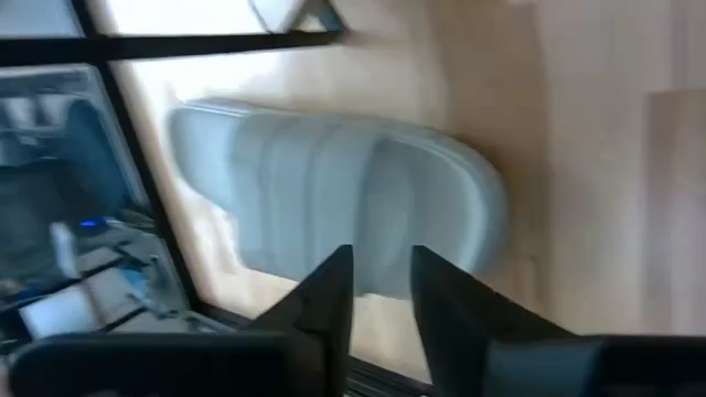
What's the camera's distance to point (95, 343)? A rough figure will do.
Depth: 3 cm.

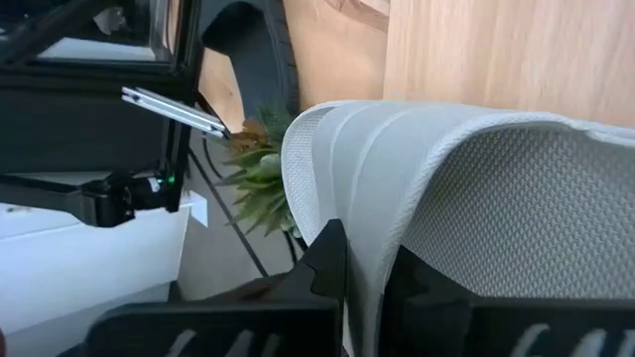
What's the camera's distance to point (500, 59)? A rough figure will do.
Depth: 15 cm.

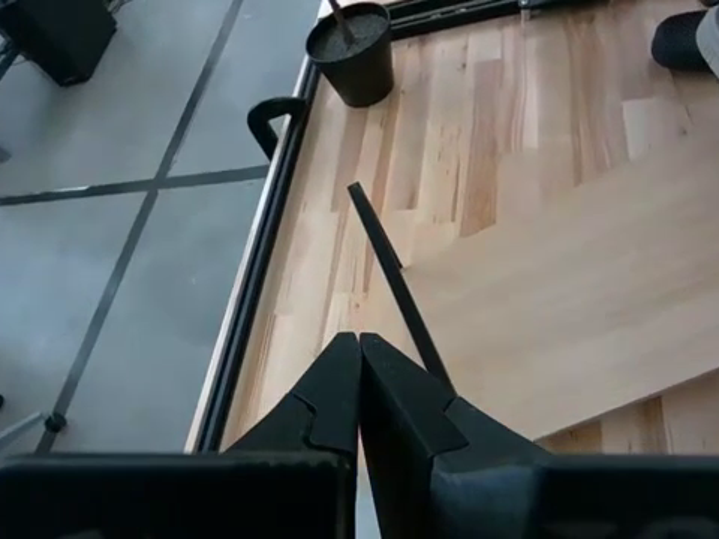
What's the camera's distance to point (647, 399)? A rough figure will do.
Depth: 38 cm.

